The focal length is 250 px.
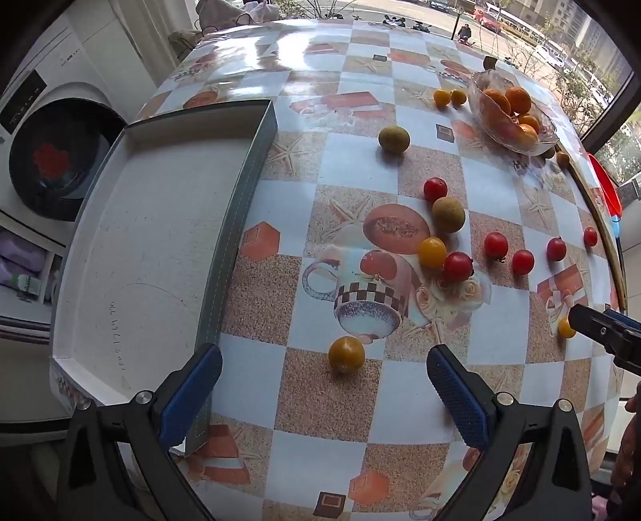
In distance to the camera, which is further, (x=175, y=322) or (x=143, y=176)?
(x=143, y=176)

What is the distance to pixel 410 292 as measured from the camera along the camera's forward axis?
0.167m

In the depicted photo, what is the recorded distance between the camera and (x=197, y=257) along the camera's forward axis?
17.7 centimetres

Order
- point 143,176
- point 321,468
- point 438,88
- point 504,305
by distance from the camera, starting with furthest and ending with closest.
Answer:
point 438,88 > point 143,176 > point 504,305 > point 321,468

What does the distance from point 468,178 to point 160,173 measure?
1.012 feet

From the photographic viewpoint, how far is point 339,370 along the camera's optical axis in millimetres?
157

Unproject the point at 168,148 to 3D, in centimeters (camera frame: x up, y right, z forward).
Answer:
(14.2, -17.4, 21.3)

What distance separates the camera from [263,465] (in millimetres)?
138

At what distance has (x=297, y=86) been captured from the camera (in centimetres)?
23.2

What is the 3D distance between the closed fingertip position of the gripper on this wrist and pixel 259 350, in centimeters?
5.7

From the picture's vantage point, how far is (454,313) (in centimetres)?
16.2

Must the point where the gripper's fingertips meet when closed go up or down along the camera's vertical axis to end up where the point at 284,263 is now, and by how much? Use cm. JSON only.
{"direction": "up", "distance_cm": 4.2}

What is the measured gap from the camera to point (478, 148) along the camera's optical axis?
200mm

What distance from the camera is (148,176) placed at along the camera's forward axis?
204 millimetres

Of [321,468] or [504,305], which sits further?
[504,305]

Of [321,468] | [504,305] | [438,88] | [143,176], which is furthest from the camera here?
[438,88]

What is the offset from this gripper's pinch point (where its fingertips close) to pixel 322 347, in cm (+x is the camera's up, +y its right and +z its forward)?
(-1.4, 0.0, 3.0)

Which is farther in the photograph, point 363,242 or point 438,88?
point 438,88

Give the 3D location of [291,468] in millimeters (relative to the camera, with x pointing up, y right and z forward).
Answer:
(-141, -23, 137)

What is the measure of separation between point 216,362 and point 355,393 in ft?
0.318

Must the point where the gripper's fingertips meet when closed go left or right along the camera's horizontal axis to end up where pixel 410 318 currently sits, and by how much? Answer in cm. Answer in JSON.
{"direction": "right", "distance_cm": 6.1}

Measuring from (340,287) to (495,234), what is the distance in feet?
0.432

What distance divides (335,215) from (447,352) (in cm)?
12.8

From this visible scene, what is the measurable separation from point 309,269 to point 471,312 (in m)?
0.127

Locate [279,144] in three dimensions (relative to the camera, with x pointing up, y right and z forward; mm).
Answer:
(121, -41, 206)

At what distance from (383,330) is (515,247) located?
0.145 metres

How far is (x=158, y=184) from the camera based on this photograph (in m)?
0.199
